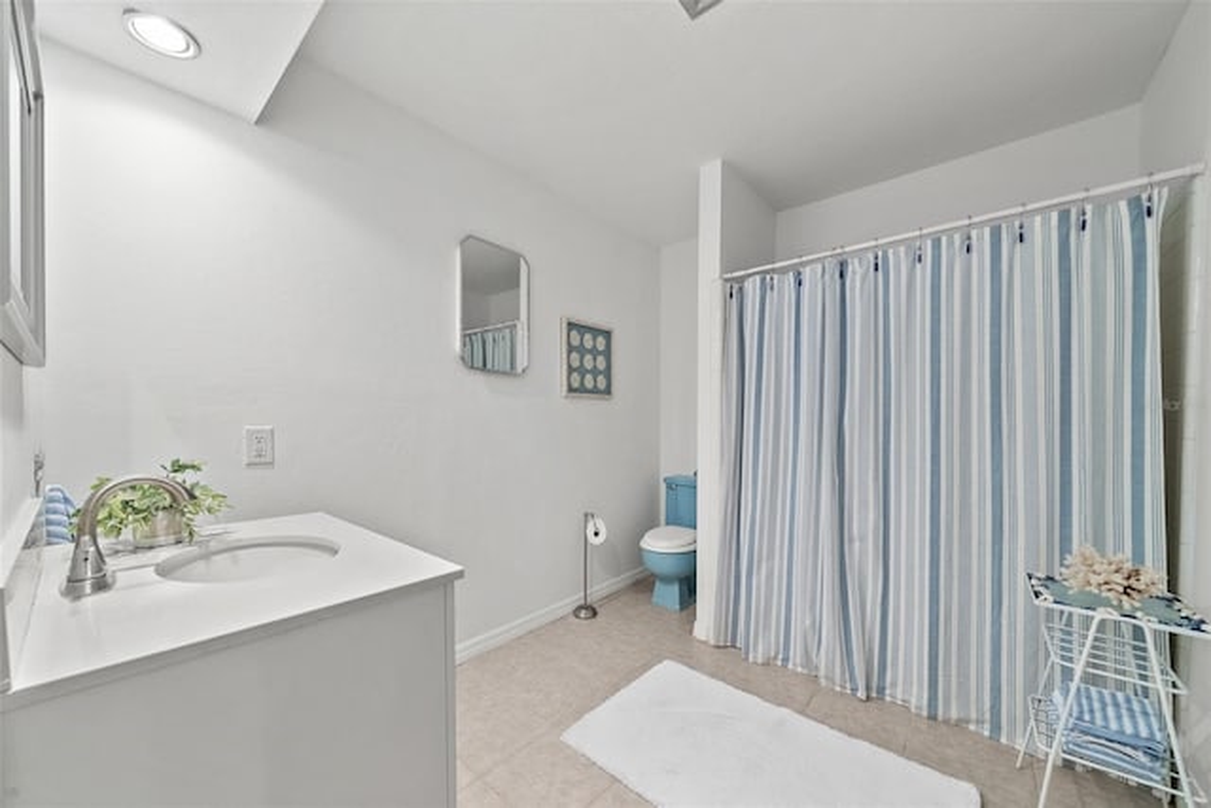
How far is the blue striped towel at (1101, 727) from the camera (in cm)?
127.0
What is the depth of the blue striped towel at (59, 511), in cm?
110.2
